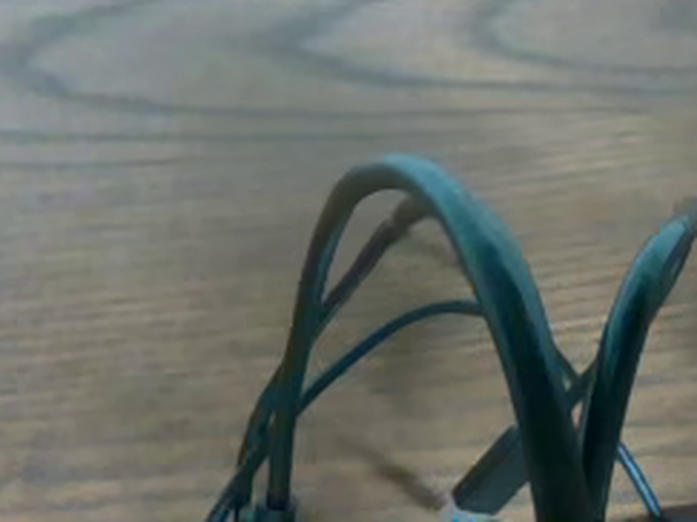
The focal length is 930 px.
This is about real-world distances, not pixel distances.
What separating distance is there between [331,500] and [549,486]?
271 millimetres

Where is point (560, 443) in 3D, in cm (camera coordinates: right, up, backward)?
(2.0, -1.8, -8.8)

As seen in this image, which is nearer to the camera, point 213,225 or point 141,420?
point 141,420

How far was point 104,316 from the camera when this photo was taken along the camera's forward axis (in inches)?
15.04

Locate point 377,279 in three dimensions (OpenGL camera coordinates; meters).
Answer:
(0.013, -0.008, -0.388)

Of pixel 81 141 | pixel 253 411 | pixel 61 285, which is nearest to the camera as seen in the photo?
pixel 253 411

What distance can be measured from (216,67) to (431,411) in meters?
0.182

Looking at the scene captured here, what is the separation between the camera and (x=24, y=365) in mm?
374

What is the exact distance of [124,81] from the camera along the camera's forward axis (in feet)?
1.410

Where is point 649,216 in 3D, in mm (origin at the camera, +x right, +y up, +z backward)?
(134, 20, -402)

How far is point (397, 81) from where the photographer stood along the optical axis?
1.417 feet

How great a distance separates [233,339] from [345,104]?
4.66 inches

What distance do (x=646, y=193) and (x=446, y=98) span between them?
102 millimetres

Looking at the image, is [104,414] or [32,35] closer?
[104,414]

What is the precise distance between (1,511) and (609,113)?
29.2cm

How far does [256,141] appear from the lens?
417 mm

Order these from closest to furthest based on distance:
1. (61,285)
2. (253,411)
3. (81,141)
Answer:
1. (253,411)
2. (61,285)
3. (81,141)

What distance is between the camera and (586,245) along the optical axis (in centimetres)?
39.5

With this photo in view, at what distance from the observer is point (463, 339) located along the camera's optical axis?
0.377m

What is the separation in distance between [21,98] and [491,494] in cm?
25.3

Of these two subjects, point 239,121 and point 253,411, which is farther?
point 239,121

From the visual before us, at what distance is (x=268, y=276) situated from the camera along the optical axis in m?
0.389

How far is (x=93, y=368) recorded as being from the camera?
37.3 cm
